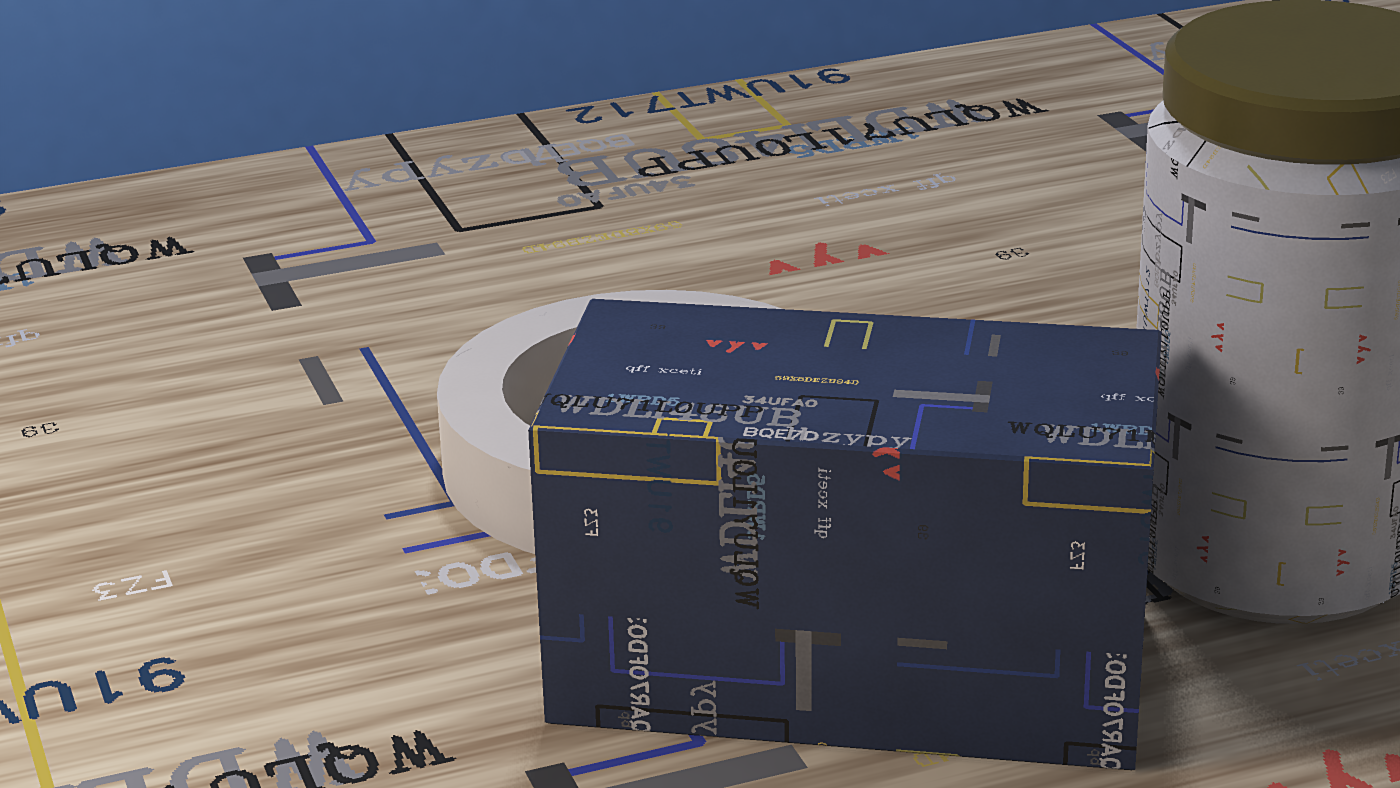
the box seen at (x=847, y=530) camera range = 23.6 inches
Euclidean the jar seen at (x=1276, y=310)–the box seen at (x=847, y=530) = 4.3 inches
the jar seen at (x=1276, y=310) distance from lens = 24.6 inches
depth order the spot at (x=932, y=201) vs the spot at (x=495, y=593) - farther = the spot at (x=932, y=201)
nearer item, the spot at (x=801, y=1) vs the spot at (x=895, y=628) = the spot at (x=895, y=628)
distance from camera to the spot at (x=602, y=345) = 25.0 inches
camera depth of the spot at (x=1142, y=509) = 23.1 inches
